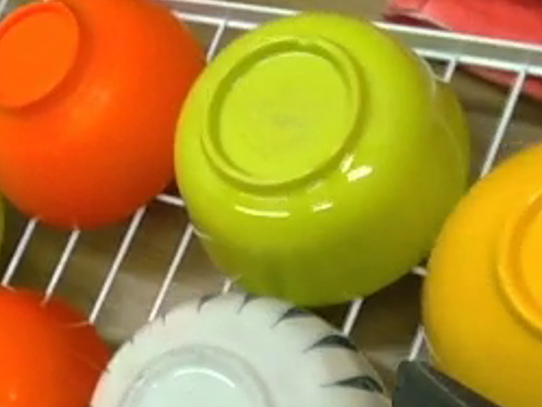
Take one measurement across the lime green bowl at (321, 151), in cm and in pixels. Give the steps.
Actual span ≈ 10.1 cm
Opposite edges: (230, 274), (403, 48)
Span in the image = sqrt((403 - 230)^2 + (274 - 48)^2) = 285 px
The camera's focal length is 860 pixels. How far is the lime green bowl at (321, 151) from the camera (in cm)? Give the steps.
Distance from the camera = focal length * actual span / span in the image = 860 * 10.1 / 285 = 30.5 cm
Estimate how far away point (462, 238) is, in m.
0.263
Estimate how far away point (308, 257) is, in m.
0.296
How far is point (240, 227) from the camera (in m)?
0.299
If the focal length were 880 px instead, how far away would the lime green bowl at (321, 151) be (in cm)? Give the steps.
Distance from the camera = focal length * actual span / span in the image = 880 * 10.1 / 285 = 31.2 cm
